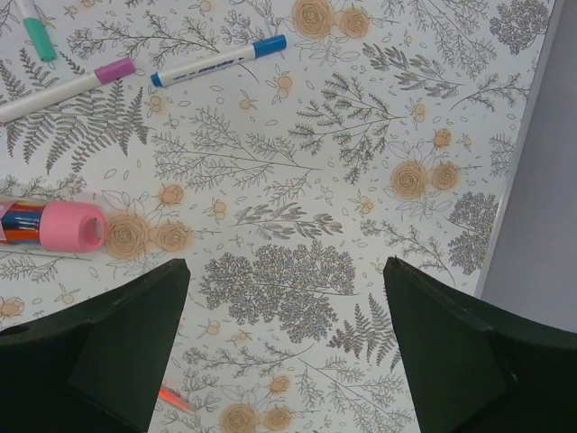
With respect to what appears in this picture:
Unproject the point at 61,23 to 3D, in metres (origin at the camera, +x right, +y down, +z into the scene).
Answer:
(-0.189, -0.164, 0.291)

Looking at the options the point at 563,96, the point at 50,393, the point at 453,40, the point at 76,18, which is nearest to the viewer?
the point at 50,393

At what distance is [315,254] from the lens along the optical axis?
0.356 metres

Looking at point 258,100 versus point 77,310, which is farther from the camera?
point 258,100

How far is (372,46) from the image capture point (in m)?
0.339

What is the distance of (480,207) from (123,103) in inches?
14.59

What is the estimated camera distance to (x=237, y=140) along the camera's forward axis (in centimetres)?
32.8

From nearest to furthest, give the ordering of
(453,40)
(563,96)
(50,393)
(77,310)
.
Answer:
1. (50,393)
2. (77,310)
3. (453,40)
4. (563,96)

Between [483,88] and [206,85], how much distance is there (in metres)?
0.280

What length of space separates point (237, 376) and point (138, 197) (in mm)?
202

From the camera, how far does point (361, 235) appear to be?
1.187ft

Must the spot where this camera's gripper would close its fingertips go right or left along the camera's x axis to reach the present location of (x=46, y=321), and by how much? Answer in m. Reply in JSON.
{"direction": "left", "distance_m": 0.055}

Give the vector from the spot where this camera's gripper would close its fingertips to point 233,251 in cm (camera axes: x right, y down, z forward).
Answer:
(-5.1, 1.0, 19.2)

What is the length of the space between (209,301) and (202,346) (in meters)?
0.047

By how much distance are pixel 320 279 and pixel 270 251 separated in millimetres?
59

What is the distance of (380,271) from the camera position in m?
0.370

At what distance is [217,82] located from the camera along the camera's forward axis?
0.319 meters

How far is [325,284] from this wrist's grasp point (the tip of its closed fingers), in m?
0.221

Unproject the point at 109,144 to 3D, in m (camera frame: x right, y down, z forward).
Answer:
(-0.158, -0.067, 0.310)

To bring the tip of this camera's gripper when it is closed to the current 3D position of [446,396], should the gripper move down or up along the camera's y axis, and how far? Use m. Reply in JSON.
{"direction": "down", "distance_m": 0.027}

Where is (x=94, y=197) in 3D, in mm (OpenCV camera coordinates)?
(-173, -21, 313)

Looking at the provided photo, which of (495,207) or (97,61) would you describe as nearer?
(97,61)

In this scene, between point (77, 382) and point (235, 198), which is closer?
point (77, 382)

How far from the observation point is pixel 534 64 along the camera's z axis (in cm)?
37.0

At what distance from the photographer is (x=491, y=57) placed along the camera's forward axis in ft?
1.183

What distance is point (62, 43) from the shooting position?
29.4 centimetres

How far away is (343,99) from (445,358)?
0.292m
